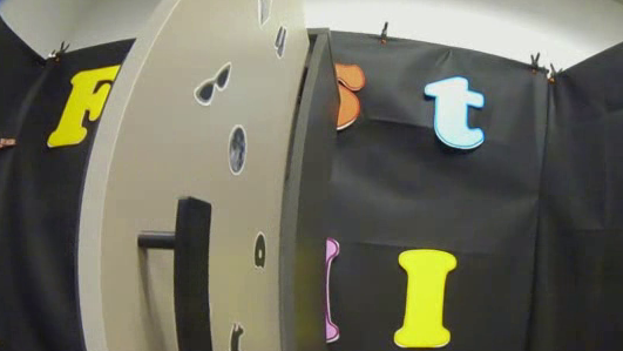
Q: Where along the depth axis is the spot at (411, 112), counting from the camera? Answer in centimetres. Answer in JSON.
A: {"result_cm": 104.7}
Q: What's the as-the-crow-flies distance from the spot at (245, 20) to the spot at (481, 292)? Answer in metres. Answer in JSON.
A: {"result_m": 0.983}
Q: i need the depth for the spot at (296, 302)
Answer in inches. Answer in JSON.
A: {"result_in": 17.6}
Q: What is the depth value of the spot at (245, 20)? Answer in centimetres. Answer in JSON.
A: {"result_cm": 28.8}
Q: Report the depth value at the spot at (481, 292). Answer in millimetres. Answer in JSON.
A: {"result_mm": 926}
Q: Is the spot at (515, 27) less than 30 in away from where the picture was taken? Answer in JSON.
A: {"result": false}
